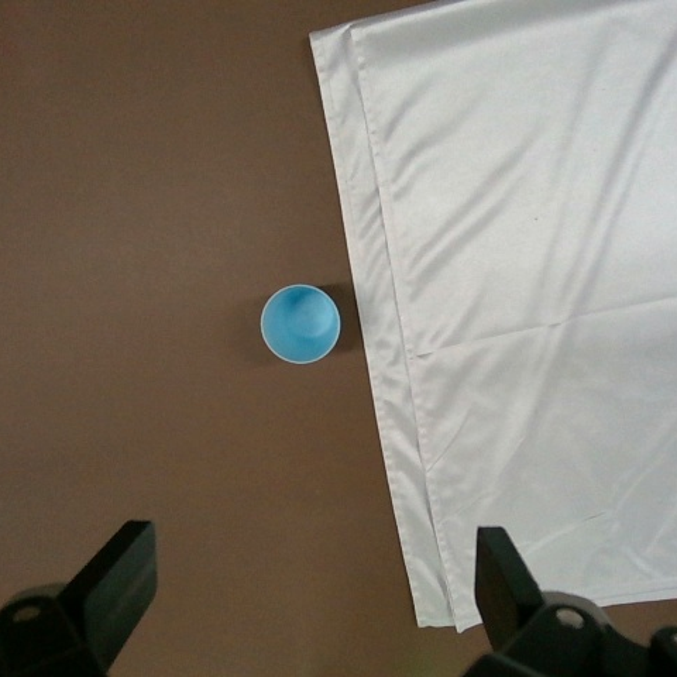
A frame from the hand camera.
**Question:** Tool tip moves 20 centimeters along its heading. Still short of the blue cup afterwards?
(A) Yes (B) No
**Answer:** A

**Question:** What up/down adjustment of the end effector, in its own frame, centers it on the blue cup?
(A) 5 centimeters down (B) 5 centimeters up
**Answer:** B

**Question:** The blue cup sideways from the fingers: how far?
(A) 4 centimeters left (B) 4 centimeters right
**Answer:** A

